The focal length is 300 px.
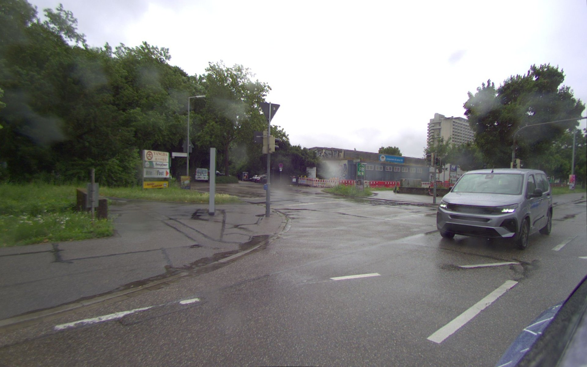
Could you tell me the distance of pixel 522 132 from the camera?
27.3m

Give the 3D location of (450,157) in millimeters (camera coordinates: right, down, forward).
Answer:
(18899, -2562, 35597)

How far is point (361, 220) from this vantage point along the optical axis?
36.3 ft

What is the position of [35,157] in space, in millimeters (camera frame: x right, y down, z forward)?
(-17370, -1498, 20715)

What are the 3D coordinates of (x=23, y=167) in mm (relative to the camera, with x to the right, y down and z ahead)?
(-19016, -882, 21726)

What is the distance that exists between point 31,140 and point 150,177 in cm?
927

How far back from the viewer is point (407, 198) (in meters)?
22.3

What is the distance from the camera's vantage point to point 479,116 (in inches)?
1118

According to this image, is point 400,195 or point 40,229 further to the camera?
point 400,195

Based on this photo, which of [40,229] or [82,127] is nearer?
[40,229]

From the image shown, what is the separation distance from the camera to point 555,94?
26531mm

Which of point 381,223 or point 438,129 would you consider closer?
point 381,223

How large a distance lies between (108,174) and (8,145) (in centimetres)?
600

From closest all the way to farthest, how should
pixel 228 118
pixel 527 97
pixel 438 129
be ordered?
pixel 527 97 → pixel 438 129 → pixel 228 118

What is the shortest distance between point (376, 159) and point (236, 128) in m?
27.8

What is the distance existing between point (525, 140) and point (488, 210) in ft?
86.9

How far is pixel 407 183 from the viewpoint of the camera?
32.3 meters

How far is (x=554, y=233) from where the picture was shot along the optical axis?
8786 millimetres

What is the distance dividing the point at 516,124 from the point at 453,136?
350 inches

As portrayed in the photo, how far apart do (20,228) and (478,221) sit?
989cm

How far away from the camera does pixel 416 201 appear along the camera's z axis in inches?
823

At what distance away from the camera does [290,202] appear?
17746 mm

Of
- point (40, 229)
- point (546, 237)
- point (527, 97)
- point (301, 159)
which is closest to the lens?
point (40, 229)
